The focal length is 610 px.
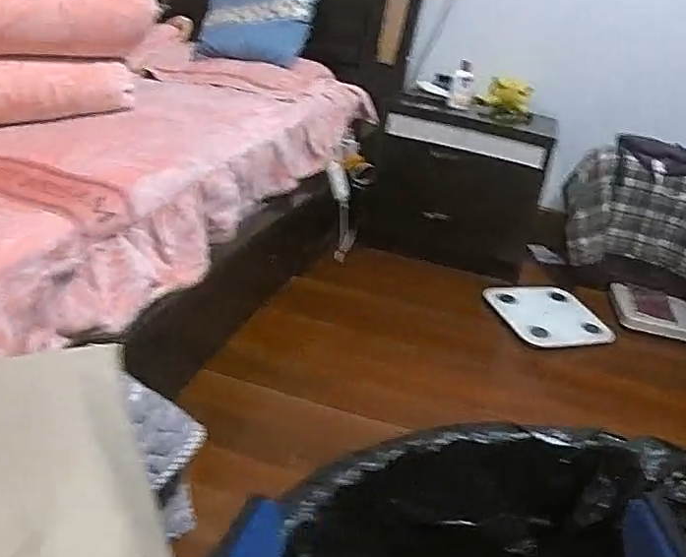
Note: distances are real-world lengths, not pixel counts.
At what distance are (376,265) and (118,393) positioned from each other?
1415 millimetres

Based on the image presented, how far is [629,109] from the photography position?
180.6 centimetres

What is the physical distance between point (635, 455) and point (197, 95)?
4.830 feet

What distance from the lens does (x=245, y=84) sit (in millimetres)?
1677

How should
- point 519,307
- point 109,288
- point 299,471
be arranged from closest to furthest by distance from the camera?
point 109,288
point 299,471
point 519,307

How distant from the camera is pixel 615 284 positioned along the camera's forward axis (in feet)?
5.800

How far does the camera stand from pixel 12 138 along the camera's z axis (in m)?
1.099

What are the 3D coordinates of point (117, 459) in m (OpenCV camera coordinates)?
(-0.142, 0.105, 0.344)

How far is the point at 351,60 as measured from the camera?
6.512 ft

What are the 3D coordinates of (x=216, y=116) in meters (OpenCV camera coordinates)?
(-0.307, -0.383, 1.381)

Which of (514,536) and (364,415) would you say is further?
(364,415)

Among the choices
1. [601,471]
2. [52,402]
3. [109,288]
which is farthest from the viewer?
[109,288]

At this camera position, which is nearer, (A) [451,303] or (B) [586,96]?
(A) [451,303]

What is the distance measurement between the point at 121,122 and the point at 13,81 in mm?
284

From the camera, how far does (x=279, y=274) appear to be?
4.985 feet

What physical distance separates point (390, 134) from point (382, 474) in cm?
152.3

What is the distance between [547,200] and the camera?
1.995m

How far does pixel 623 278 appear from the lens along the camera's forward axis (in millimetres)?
1767

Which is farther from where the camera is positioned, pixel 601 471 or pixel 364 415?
pixel 364 415

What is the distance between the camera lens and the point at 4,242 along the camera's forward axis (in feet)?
2.357

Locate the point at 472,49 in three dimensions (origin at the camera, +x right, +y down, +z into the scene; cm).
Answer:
(40.9, -78.4, 192.0)

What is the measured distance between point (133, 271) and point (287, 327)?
1.838 feet

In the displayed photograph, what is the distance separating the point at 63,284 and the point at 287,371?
1.930 feet
